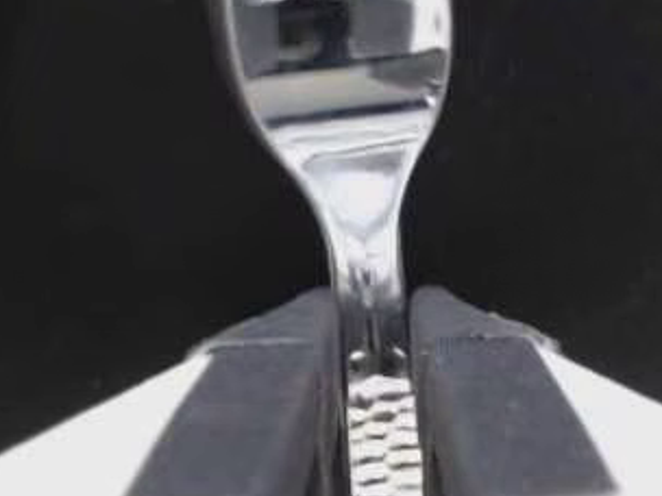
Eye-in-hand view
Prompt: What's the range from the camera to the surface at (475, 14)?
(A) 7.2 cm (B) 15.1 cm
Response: B

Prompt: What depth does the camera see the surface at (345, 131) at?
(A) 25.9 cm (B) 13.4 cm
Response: B

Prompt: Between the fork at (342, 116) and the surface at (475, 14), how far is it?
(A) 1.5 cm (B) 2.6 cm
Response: B

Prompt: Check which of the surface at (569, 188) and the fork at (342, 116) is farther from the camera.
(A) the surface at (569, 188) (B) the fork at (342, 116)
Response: A

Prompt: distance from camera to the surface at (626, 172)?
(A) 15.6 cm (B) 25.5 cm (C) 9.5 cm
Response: A

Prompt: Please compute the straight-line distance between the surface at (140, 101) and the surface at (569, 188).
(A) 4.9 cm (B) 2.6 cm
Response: A

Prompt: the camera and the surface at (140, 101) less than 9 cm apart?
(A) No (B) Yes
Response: A

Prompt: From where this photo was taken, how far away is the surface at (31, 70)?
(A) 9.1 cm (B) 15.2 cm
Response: B

